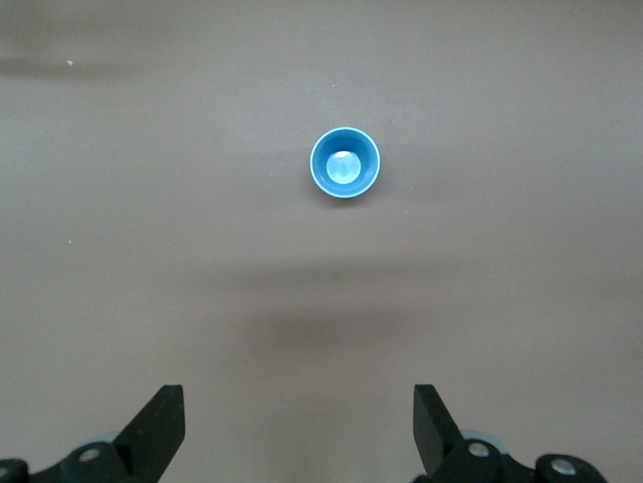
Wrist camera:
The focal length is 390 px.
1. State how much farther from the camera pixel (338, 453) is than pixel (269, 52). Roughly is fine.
0.10 metres
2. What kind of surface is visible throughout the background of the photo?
A plain, smooth greyish surface
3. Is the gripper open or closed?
Open
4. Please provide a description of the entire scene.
A small, round blue cup, viewed from above, rests on a plain greyish surface. Two black gripper fingers extend into view from the lower left and lower right corners. Soft shadows fall across the otherwise nearly bare surface.
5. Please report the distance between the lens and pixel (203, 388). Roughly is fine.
0.61 metres
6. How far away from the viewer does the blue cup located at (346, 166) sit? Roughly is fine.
0.54 metres
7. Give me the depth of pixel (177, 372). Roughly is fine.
0.61 metres
